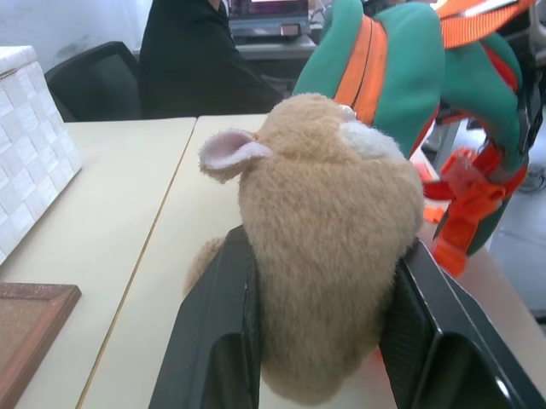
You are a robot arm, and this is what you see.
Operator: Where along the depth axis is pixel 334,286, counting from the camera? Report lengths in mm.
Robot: 66 mm
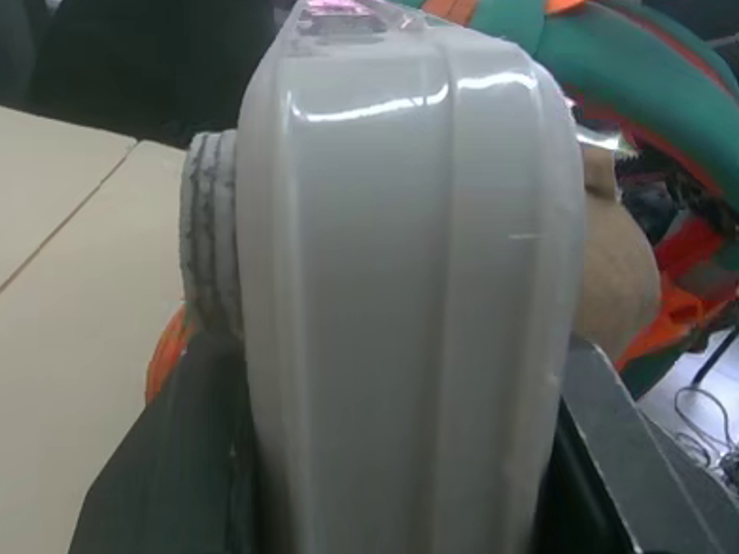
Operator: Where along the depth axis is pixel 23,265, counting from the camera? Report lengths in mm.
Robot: 458 mm
